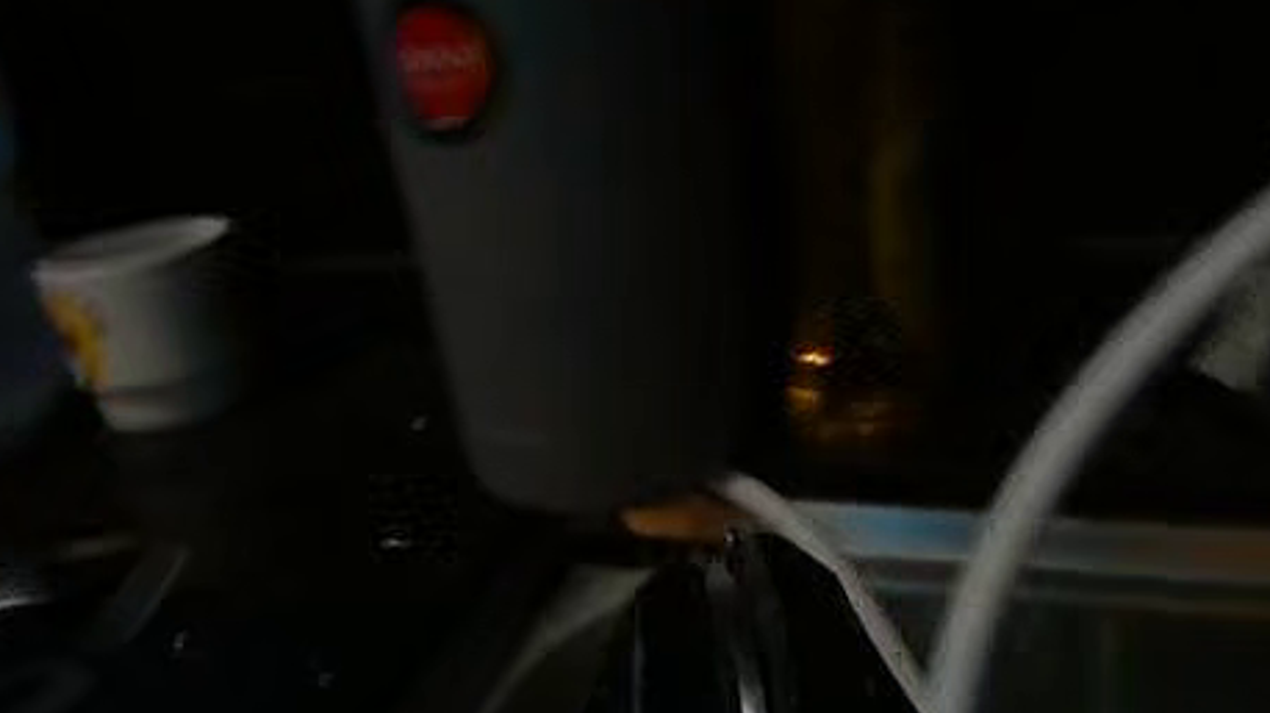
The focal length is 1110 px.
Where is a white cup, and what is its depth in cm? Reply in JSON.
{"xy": [131, 292], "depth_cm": 49.4}
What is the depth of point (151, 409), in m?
0.520
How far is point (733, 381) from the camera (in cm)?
40.5
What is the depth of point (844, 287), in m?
0.399
